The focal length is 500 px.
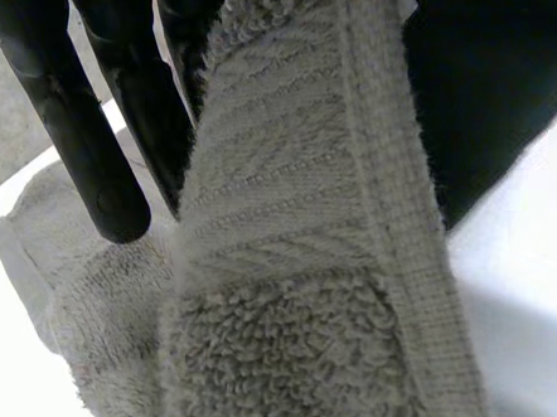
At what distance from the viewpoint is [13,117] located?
1.814 ft

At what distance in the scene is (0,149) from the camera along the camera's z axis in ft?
1.809

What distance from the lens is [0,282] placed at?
0.400 meters

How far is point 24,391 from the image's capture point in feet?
0.969
